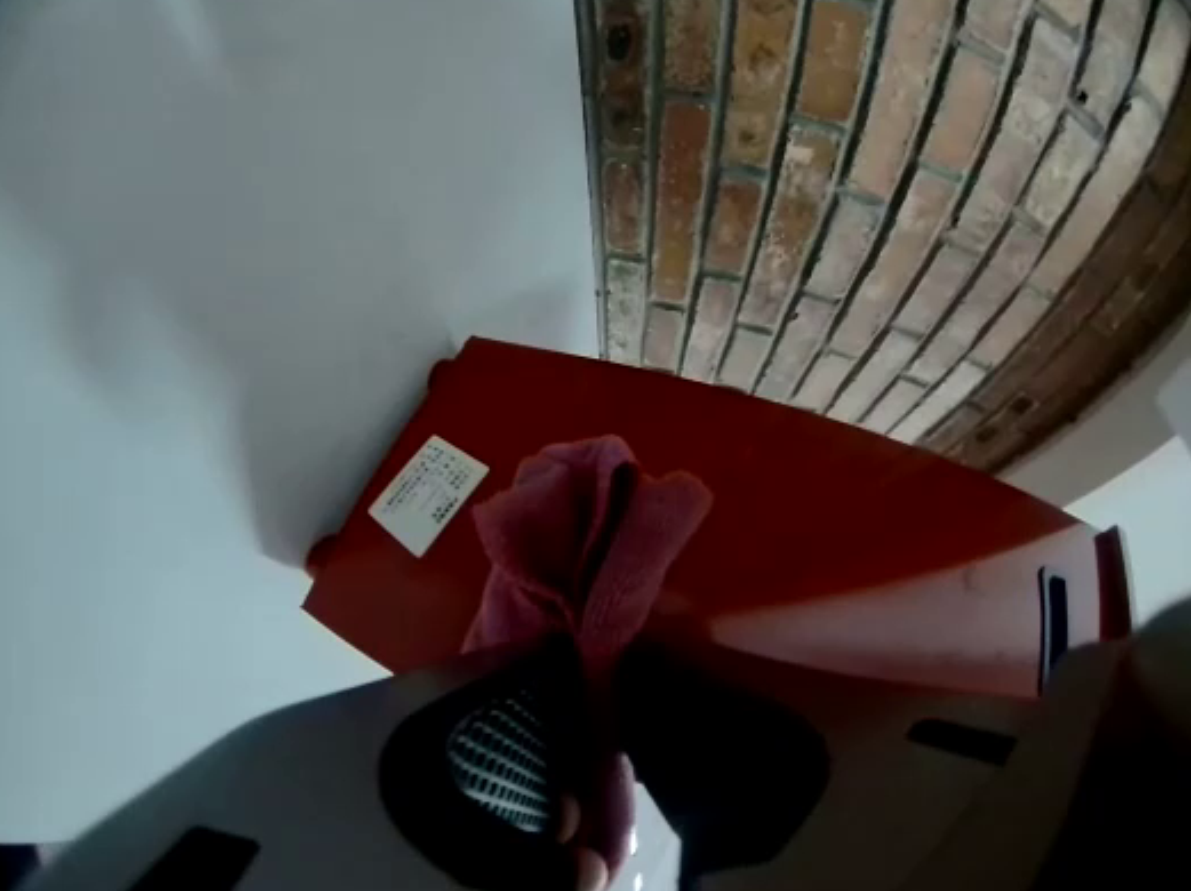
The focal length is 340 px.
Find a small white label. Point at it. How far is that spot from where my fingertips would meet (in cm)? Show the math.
Where the fingertips would meet: at (615, 621), depth ≈ 11.0 cm
Small white label: at (428, 490), depth ≈ 15.0 cm
Ahead = object depth − fingertip depth = 15.0 − 11.0 = 4.0 cm
Right of the fingertips ≈ -8.3 cm
Down from the fingertips ≈ -4.1 cm
Straight-line distance = √(ahead² + right² + down²) = √(4.0² + (-8.3)² + (-4.1)²) = 10.1 cm
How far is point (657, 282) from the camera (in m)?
0.40
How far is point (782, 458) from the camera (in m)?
0.15
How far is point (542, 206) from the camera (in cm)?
25.4
